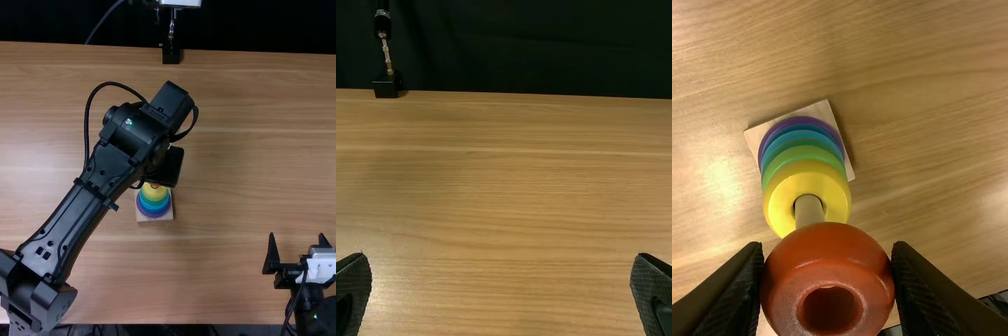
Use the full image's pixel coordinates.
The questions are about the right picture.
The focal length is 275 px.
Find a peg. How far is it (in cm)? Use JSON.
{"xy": [809, 212], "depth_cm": 12.8}
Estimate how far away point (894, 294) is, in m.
0.07
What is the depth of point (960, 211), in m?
0.32
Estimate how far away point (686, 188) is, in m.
0.28
